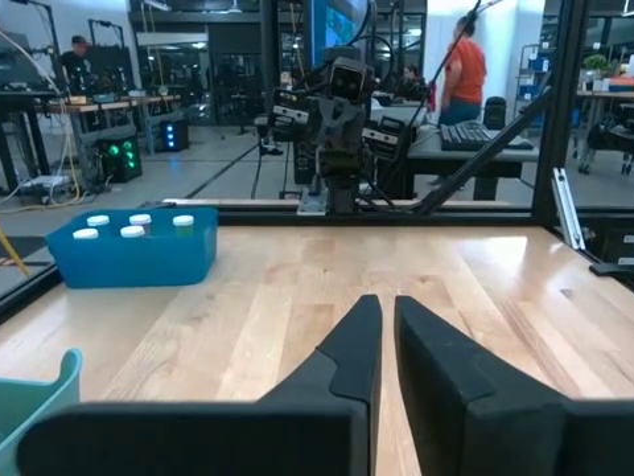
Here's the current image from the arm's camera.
I need the actual distance from the point at <245, 117> to the point at <433, 429>, not the on-screen one.
A: 514 cm
B: 255 cm
C: 126 cm
D: 1037 cm

A

Is the point at <359, 328> at less than 4.4 cm from the camera?
A: Yes
B: No

B

The point at <93, 187> and the point at <122, 327>: which is further from the camera?
A: the point at <122, 327>
B: the point at <93, 187>

B

Which is closer to where the photo was taken from, the point at <543, 101> or the point at <245, 117>?
A: the point at <245, 117>
B: the point at <543, 101>

B

What's the camera depth reading for the point at <433, 429>?
A: 7 cm
B: 14 cm
C: 2 cm
D: 4 cm

A

